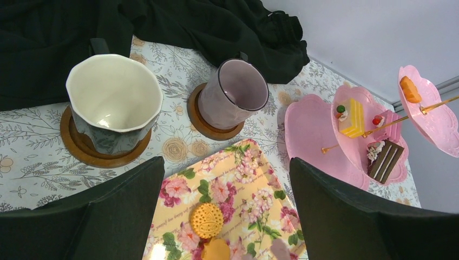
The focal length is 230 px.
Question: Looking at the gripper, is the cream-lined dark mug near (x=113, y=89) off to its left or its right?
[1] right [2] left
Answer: [2]

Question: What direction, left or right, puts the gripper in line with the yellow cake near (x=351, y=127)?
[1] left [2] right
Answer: [2]

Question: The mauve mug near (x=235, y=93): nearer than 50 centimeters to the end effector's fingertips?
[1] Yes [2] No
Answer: [1]

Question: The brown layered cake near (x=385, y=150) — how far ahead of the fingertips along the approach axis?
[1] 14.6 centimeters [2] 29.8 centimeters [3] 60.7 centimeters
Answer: [1]

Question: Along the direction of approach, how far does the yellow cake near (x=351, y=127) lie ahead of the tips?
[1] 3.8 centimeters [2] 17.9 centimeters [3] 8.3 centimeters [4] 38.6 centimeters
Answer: [2]

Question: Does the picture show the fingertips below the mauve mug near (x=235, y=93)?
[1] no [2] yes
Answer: [2]

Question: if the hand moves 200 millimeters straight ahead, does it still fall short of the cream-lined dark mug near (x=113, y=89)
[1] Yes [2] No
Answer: [2]

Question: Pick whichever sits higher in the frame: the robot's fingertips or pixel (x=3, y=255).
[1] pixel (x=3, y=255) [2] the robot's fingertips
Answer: [2]

